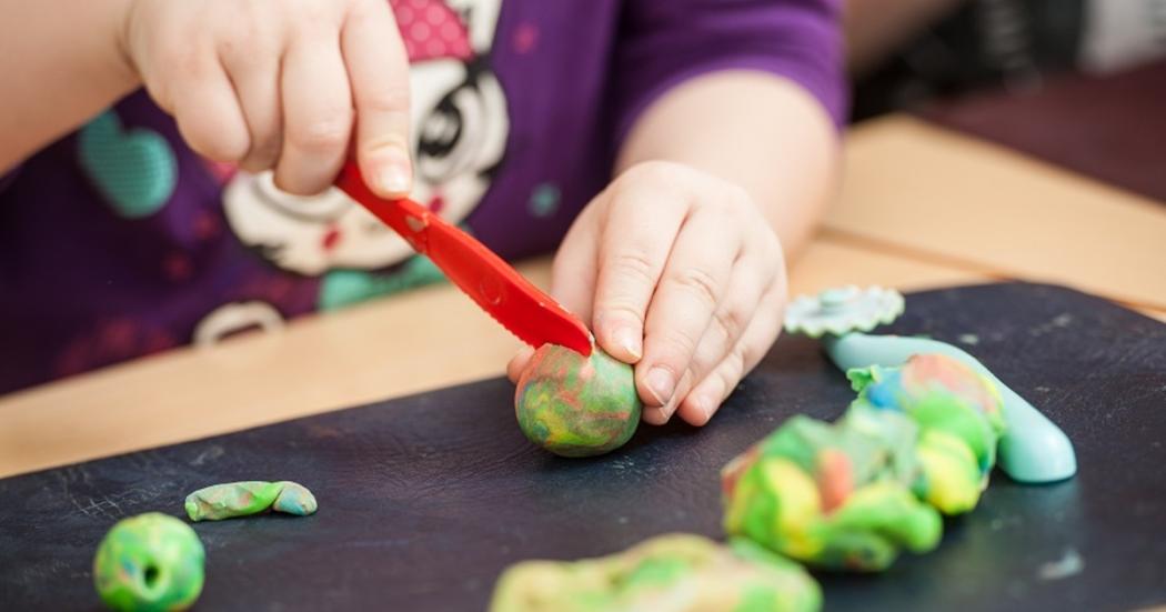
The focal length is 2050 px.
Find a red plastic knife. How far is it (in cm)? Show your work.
Position in the image: (473, 268)
Endpoints: (341, 170), (590, 352)
Apparent span = sqrt((590 - 341)^2 + (352 - 170)^2) = 308 px
True span: about 8.6 cm
Distance from the camera = focal length * true span / apparent span = 2050 * 8.6 / 308 = 57.2 cm
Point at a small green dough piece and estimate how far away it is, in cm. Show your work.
Position in the image: (249, 500)
Endpoints: (187, 503), (313, 495)
Apparent span = sqrt((313 - 187)^2 + (503 - 495)^2) = 126 px
True span: about 3.4 cm
Distance from the camera = focal length * true span / apparent span = 2050 * 3.4 / 126 = 55.3 cm
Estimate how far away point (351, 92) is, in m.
0.595
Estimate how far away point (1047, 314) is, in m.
0.638
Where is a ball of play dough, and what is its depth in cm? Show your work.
Position in the image: (578, 401)
Endpoints: (518, 389), (639, 415)
Apparent span = sqrt((639 - 518)^2 + (415 - 389)^2) = 124 px
True span: about 3.4 cm
Distance from the camera = focal length * true span / apparent span = 2050 * 3.4 / 124 = 56.2 cm
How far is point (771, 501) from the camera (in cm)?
46.9
